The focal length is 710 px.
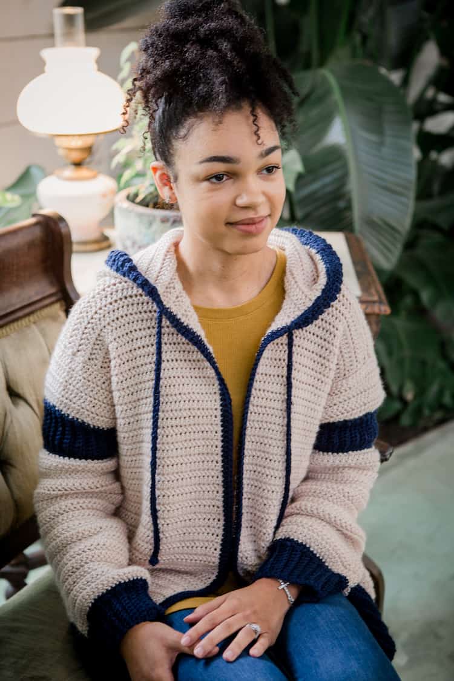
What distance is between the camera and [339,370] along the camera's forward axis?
1.06m

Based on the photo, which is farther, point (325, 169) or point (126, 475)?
point (325, 169)

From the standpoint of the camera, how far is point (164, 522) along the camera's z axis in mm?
1027

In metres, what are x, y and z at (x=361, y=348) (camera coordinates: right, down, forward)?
(0.20, 0.01, 1.07)

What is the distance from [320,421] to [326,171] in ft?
3.38

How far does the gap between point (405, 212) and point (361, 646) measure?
1.25 meters

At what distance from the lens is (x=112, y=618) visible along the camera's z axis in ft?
3.06

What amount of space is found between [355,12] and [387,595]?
1796 mm

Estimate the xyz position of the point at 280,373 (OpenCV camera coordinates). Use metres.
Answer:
(0.08, 0.05, 1.03)

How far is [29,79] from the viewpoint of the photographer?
181 cm

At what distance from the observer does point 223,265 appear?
101 cm

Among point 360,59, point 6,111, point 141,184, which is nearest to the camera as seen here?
point 141,184

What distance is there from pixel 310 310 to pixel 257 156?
0.23 metres

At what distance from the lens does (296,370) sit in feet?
3.39

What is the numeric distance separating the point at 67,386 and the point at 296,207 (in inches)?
44.5

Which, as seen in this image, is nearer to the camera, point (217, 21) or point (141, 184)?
point (217, 21)

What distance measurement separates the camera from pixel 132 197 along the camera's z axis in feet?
4.75

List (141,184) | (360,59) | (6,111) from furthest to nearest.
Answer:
(360,59)
(6,111)
(141,184)

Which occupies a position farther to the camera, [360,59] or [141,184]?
[360,59]

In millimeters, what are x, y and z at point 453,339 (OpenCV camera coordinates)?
(881, -5, 2773)

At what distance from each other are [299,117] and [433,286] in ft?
2.89

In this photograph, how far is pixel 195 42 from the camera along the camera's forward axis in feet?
2.95

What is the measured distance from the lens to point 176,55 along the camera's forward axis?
0.90 metres
